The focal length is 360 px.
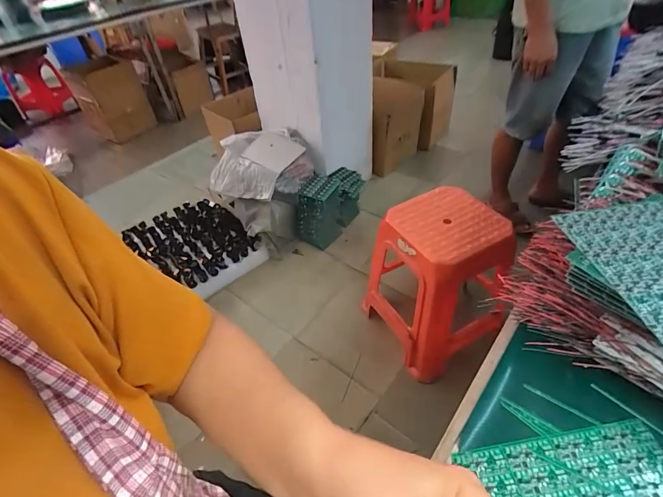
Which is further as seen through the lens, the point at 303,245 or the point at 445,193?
the point at 303,245

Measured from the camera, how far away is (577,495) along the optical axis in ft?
1.014

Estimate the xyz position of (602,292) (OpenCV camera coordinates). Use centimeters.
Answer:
(29.6, 4.8, 38.7)

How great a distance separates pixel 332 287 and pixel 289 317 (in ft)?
0.878

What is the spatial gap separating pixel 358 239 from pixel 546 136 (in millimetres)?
960

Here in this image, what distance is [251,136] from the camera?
1719 millimetres

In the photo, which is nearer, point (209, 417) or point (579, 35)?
point (209, 417)

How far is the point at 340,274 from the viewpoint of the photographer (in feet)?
5.468

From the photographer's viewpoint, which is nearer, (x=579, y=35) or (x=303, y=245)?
(x=579, y=35)

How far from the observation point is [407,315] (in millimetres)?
1431

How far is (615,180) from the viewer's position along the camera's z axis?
0.517 metres

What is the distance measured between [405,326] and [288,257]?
76.5cm

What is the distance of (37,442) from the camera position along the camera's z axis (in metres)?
0.167

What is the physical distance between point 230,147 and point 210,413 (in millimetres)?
1560

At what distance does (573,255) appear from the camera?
0.385 meters

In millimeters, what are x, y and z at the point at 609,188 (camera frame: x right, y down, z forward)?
(406, -88, 519)

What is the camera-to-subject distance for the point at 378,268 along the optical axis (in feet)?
4.049

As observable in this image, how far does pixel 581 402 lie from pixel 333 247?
143.4 cm

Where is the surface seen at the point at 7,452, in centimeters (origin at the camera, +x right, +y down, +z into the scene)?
(-14.1, 8.9, 15.5)

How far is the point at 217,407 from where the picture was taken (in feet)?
0.928

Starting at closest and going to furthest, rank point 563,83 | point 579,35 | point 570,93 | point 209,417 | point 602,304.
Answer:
point 209,417, point 602,304, point 579,35, point 563,83, point 570,93

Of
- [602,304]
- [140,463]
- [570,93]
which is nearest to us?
[140,463]

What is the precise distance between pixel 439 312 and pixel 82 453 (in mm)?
954
